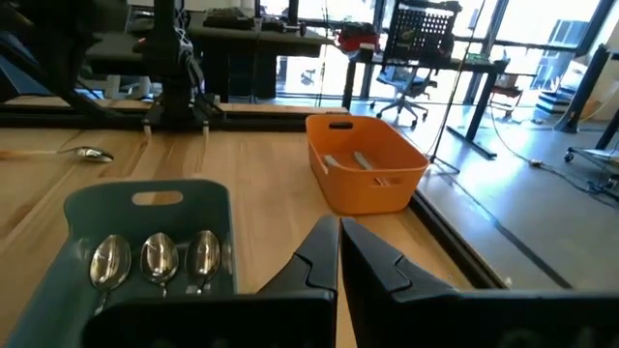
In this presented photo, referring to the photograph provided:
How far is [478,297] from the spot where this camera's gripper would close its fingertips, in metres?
0.07

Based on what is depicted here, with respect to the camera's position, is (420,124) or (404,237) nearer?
(404,237)

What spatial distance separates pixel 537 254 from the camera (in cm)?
173.6

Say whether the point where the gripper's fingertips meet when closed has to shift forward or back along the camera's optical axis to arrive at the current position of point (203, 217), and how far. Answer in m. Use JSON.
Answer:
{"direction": "forward", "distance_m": 0.228}

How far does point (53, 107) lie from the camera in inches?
23.88

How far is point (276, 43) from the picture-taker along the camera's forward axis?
978mm

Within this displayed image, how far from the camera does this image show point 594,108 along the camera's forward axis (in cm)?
383.6

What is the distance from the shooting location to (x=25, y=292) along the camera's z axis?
0.922ft

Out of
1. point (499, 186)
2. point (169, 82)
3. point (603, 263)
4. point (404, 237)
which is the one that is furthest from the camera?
point (499, 186)

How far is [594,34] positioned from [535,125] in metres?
1.47

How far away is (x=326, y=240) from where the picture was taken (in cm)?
8.2

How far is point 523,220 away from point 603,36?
3.64 metres

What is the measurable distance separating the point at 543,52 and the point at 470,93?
1.25m

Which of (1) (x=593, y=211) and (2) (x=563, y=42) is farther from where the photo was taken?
(2) (x=563, y=42)

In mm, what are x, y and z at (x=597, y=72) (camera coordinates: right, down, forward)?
(3070, -1104, 3386)

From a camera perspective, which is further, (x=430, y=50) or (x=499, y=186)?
(x=499, y=186)

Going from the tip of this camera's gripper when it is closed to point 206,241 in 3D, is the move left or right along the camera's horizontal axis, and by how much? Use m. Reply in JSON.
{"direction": "left", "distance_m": 0.124}

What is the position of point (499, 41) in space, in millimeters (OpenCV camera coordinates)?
(2264, -1637, 3819)

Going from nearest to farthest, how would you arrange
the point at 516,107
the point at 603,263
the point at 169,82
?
1. the point at 169,82
2. the point at 603,263
3. the point at 516,107

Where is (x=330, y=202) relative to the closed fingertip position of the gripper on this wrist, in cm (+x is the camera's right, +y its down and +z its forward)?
(1.1, 2.1, 33.4)

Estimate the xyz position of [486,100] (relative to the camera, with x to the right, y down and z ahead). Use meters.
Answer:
(1.636, -0.707, 2.970)

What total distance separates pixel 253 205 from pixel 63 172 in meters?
0.28

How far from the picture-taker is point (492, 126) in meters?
3.60

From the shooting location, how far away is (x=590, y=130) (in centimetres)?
377.1

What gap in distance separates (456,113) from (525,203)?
1.77 m

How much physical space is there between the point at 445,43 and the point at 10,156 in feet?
7.87

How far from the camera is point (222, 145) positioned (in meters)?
0.58
